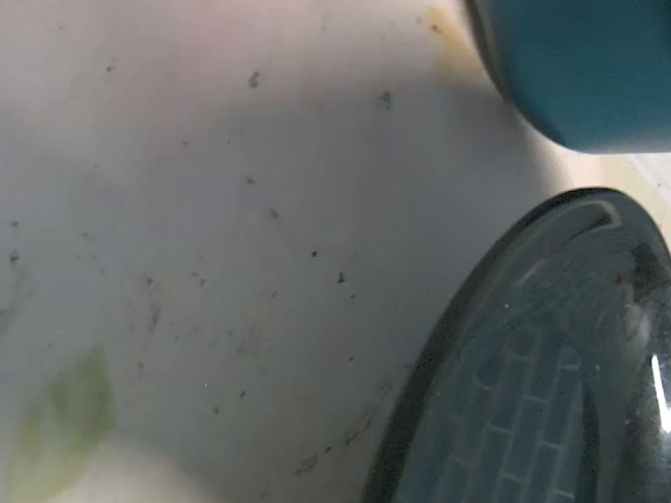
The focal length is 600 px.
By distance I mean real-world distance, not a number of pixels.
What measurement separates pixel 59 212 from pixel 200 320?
0.109ft

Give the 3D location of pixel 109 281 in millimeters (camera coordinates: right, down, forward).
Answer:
(-44, 6, 114)

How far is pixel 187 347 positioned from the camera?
123mm

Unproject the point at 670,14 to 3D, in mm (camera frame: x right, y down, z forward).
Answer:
(62, -40, 115)

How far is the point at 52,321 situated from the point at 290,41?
0.074 meters

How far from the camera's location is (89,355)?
4.39 inches

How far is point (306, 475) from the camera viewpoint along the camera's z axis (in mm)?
140

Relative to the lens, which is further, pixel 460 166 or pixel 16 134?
pixel 460 166

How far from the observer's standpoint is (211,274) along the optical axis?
0.413ft

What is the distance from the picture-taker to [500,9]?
0.485 feet

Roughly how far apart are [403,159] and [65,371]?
0.092 m

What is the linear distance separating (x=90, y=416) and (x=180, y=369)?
0.019 metres

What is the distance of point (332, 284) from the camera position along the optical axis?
5.64 inches

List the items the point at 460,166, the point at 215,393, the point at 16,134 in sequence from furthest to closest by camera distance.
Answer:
the point at 460,166 > the point at 215,393 > the point at 16,134

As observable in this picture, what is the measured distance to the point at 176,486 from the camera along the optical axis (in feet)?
0.397

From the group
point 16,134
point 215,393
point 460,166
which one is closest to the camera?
point 16,134

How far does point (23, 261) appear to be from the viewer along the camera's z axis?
0.106 m

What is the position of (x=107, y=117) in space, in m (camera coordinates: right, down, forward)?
(-0.043, -0.023, 0.114)

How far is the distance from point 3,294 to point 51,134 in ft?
0.091

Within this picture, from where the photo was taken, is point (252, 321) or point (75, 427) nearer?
point (75, 427)

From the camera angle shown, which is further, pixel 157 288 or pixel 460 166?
pixel 460 166

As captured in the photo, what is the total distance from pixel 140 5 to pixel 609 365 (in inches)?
5.12

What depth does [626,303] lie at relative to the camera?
0.145m
